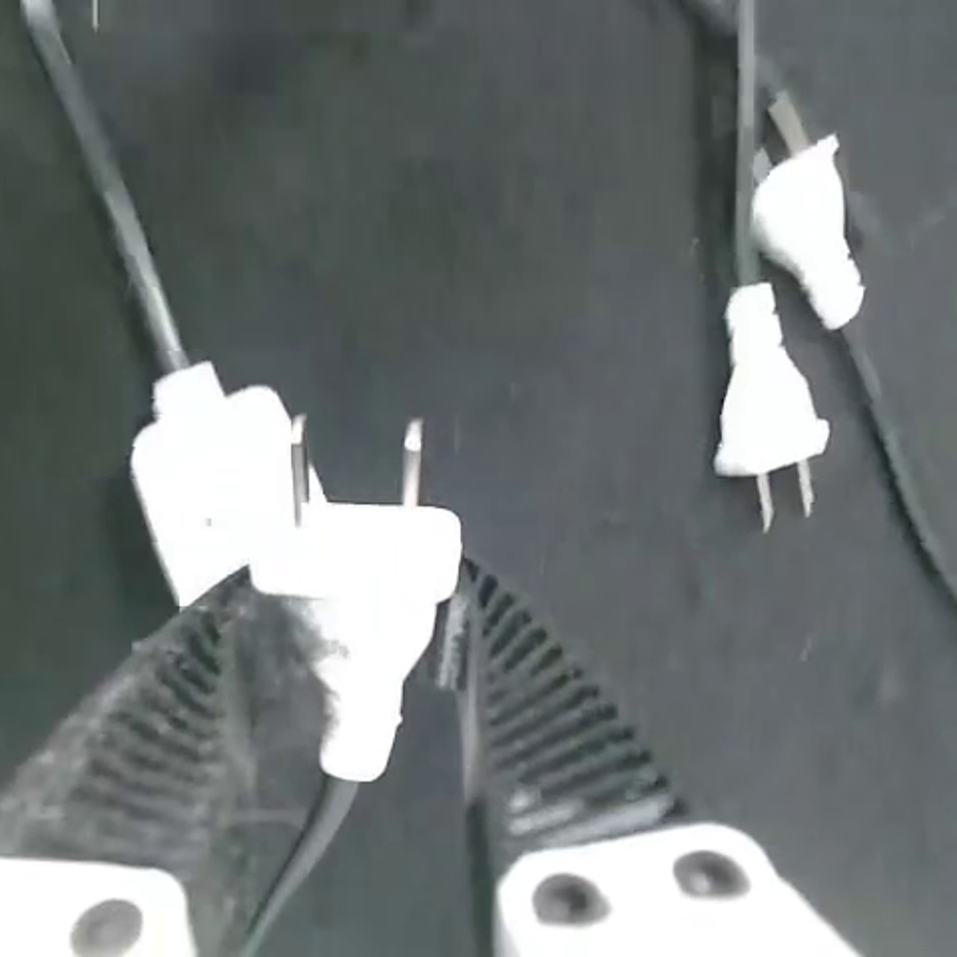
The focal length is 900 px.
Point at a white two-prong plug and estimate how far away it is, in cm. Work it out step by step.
Location: (800, 198)
Edge pixels: (790, 157), (817, 314)
Size in the image = √((817 − 790)² + (314 − 157)²) = 159 px
Real size ≈ 3.8 cm
Depth = focal length × real size / size in the image = 900 × 3.8 / 159 = 21.5 cm
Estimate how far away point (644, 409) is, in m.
0.209
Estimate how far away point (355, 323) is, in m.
0.185
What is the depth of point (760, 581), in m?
0.222
